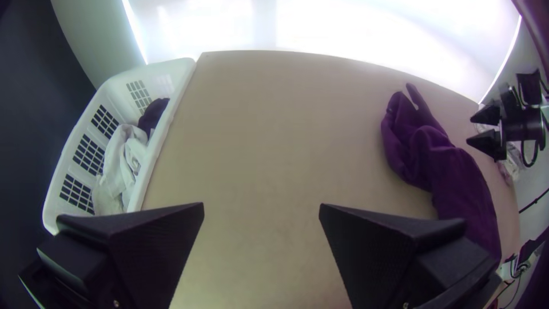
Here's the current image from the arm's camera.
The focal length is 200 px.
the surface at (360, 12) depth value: 49.3 cm
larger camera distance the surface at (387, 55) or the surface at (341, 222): the surface at (387, 55)
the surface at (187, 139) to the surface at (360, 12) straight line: 70.9 cm
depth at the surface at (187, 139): 35.3 cm
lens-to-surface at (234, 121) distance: 36.9 cm
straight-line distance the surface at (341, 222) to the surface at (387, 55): 84.9 cm
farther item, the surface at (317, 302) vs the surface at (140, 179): the surface at (140, 179)
